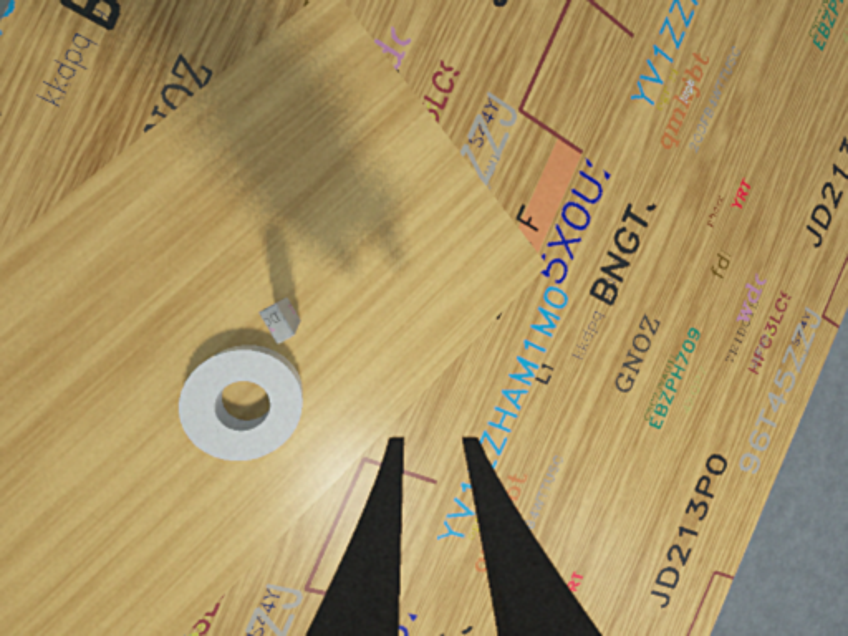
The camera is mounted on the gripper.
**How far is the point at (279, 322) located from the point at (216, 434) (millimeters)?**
101 millimeters

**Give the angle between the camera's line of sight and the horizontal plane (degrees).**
74 deg

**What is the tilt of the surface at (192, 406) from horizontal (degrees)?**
0 deg

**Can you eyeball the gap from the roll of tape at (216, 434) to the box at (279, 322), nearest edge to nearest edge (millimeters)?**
18 millimeters

